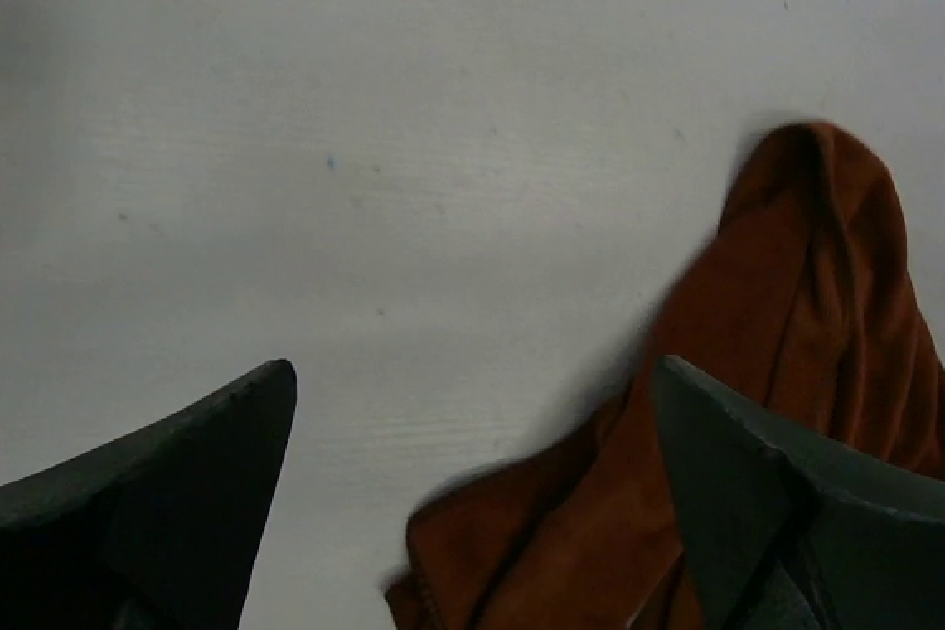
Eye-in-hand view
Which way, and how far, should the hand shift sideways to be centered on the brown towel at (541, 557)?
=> Right by 2.1 centimeters.
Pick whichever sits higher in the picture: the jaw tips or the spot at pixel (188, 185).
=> The spot at pixel (188, 185).
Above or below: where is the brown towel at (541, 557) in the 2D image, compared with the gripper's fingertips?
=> Below.
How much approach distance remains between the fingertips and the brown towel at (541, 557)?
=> Roughly 0.5 centimeters.
